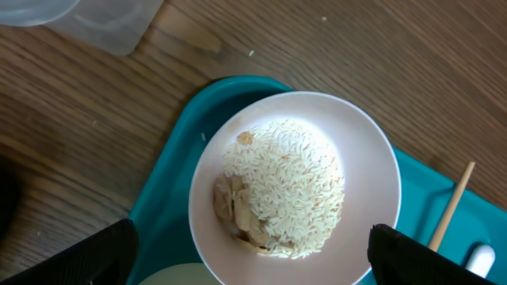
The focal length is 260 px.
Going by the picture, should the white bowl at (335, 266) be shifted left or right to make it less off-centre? left
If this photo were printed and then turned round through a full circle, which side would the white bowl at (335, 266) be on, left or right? right
